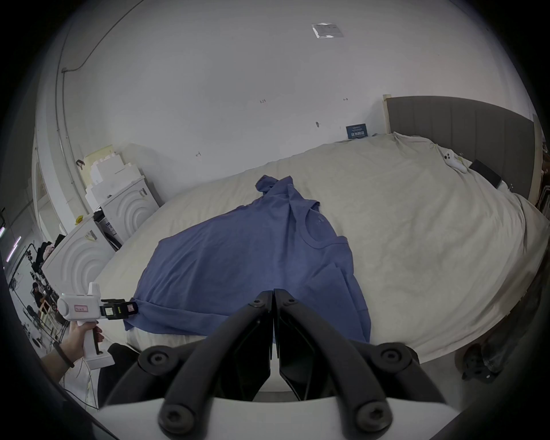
Input: Find which of point <385, 306> and point <237, 193> lies farther from the camera. Tell me briefly.
Output: Checking point <385, 306> against point <237, 193>, the farther from the camera turns out to be point <237, 193>.
Input: Quick one: depth of point <340, 178>, in mm? Tell me briefly.
Output: From the viewpoint of this photo, point <340, 178> is 560 mm away.
Input: Report the depth value at point <224, 146>. In mm, please. Tell me briefly.
Output: The camera is separated from point <224, 146> by 1169 mm.
